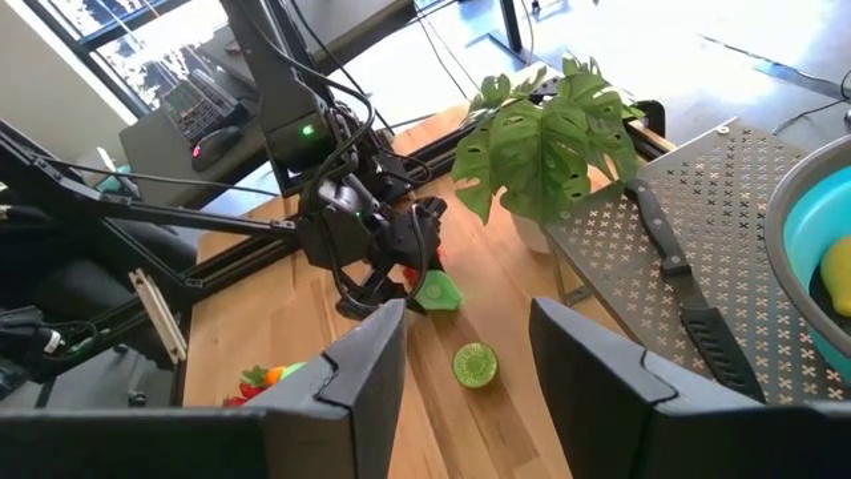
**Question:** Leaving out the nearer of the black-handled knife near (701, 318) and the green lime slice near (474, 363) to the camera, is the black-handled knife near (701, 318) the one left?
**Answer:** no

**Question:** In a nearest-first ordering of the black-handled knife near (701, 318) and the green lime slice near (474, 363) by distance from the camera, would placing the green lime slice near (474, 363) second be wrong or correct?
**Answer:** correct

**Question:** If I put my fingers on the right side of the black-handled knife near (701, 318), from the camera's view, are they between the black-handled knife near (701, 318) and the green lime slice near (474, 363)?
**Answer:** no

**Question:** Reading across the image the way English is read, which one comes later, the black-handled knife near (701, 318) or the green lime slice near (474, 363)?
**Answer:** the black-handled knife

**Question:** If this photo were rotated 180 degrees, which would then sit nearer the bottom edge, the green lime slice near (474, 363) or the leafy plant near (533, 145)?
**Answer:** the leafy plant

**Question:** Which way should the blue bowl near (807, 217) slide to reach the nearer side edge of the photo, left or right?
**Answer:** right

